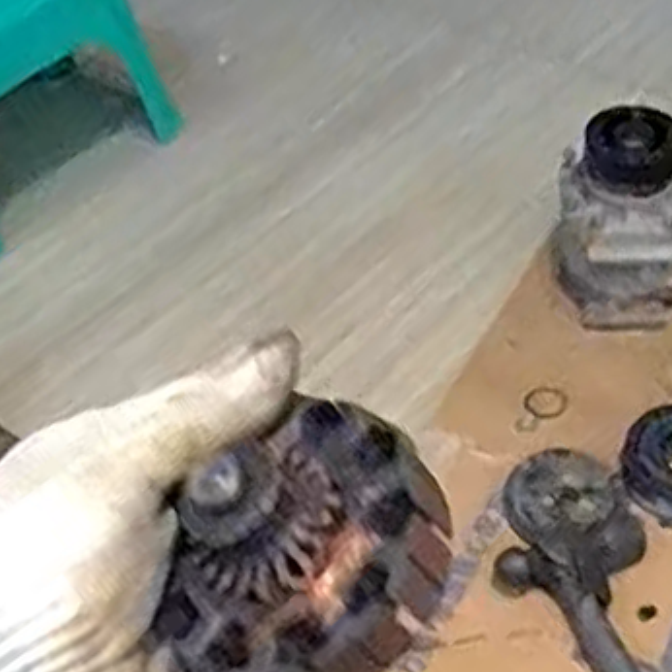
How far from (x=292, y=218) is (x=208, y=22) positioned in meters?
0.55

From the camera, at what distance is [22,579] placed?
288 millimetres

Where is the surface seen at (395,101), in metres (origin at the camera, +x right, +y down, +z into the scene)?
(0.079, -0.307, 1.607)

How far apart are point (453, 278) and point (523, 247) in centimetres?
8.4

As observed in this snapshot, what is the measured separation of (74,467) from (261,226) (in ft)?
3.65

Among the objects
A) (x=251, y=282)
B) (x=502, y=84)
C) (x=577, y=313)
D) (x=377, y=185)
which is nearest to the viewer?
(x=577, y=313)

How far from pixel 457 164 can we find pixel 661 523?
2.019ft

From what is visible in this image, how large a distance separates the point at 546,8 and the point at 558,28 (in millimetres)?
81

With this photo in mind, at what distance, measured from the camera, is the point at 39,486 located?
294mm

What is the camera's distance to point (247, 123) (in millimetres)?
1586

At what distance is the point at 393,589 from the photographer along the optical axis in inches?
11.35

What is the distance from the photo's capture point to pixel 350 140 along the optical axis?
1.54 metres

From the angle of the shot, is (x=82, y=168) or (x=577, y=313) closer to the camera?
(x=577, y=313)

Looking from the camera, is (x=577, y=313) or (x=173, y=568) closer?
(x=173, y=568)

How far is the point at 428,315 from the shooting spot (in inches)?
49.28

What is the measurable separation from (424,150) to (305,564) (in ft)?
4.07

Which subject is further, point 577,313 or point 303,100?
point 303,100

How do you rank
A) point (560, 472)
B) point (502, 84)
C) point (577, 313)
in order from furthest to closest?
point (502, 84) → point (577, 313) → point (560, 472)

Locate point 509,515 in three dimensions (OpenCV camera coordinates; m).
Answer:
(0.144, 0.149, 0.983)

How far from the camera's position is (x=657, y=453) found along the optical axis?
0.99m

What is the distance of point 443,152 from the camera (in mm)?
1478

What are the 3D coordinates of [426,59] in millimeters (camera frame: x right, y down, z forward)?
(126, -381, 1687)

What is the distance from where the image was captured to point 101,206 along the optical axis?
141.6 cm
